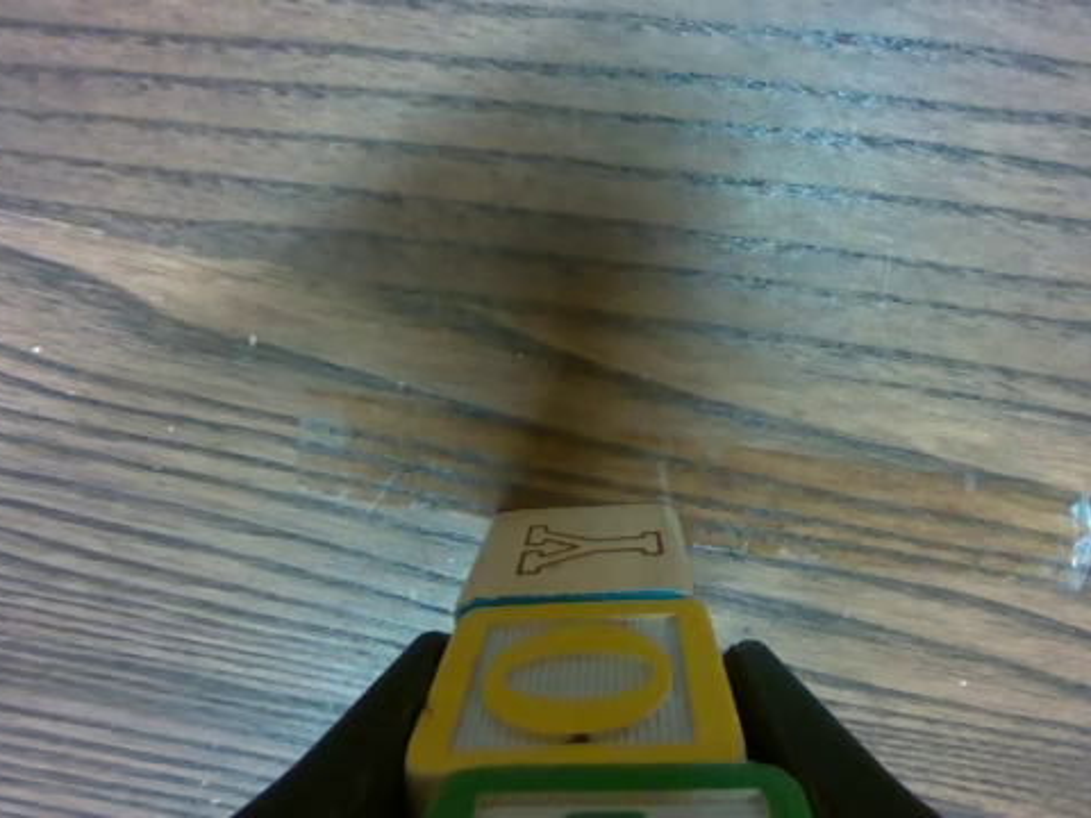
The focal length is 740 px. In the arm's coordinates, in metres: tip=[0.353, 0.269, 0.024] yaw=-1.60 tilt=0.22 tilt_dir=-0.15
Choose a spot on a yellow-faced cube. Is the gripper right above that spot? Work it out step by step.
Yellow-faced cube: pixel (578, 682)
Spot straight below the gripper: (609, 578)
Gap right in the image ≈ -0.003 m
Gap up in the image ≈ 0.012 m, ignoring height (the point only appears below the landing spot because of the viewpoint)
Image right, in the arm's axes = (cos(yaw), sin(yaw)) = (cos(-1.60), sin(-1.60)) = (-0.029, -1.000)
Image up, in the arm's axes = (-sin(yaw), cos(yaw)) = (1.000, -0.029)
Move = gap right × image right + gap up × image up = -0.003 × (-0.029, -1.000) + 0.012 × (1.000, -0.029) = (0.012, 0.003) m
New position = tip + move = (0.353, 0.269) + (0.012, 0.003) = (0.365, 0.272) m
Distance to move = √(0.012² + 0.003²) = 0.012 m
Lined up (within 0.02 m)? 0.012 < 0.02, so yes
